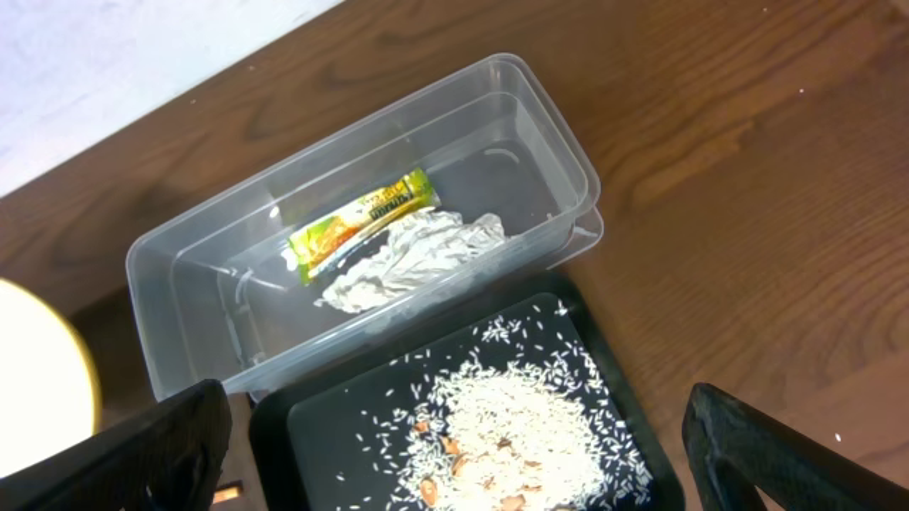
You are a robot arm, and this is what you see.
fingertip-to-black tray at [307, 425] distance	0.322 m.
